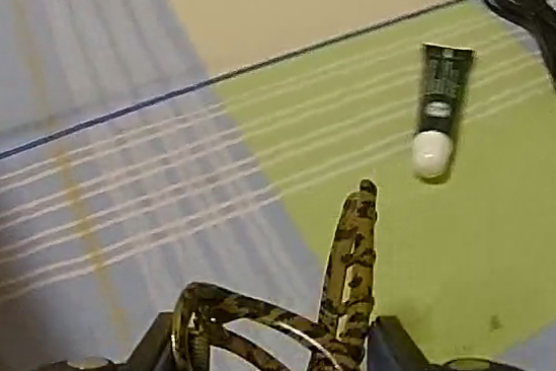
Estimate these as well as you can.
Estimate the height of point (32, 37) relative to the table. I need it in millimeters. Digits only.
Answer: 0
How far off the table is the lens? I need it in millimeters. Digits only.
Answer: 240
